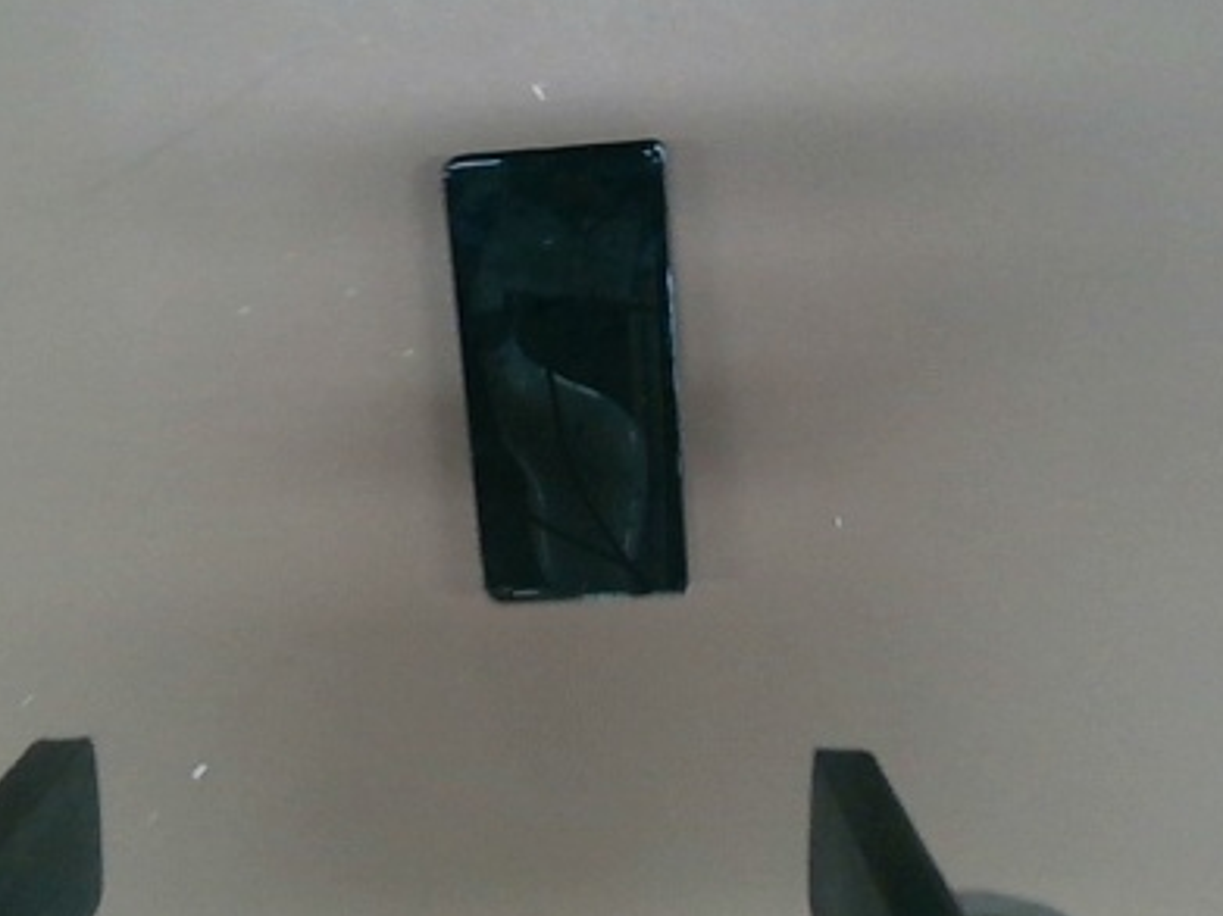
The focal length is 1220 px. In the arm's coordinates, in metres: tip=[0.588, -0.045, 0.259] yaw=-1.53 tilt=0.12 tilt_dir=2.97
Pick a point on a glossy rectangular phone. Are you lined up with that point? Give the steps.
Glossy rectangular phone: pixel (567, 373)
Where the gripper would land: (524, 341)
Offset right in the image: about 0.015 m
Offset up in the image: about -0.012 m
Image right, in the arm's axes = (cos(yaw), sin(yaw)) = (cos(-1.53), sin(-1.53)) = (0.041, -0.999)
Image up, in the arm's axes = (-sin(yaw), cos(yaw)) = (0.999, 0.041)
Move = offset right * image right + offset up * image up = 0.015 * (0.041, -0.999) + (-0.012) * (0.999, 0.041) = (-0.011, -0.015) m
Target = tip + move = (0.588, -0.045) + (-0.011, -0.015) = (0.577, -0.060) m
Distance to move = sqrt((-0.011)^2 + (-0.015)^2) = 0.019 m
Lined up (within 0.02 m)? 0.019 < 0.02, so yes
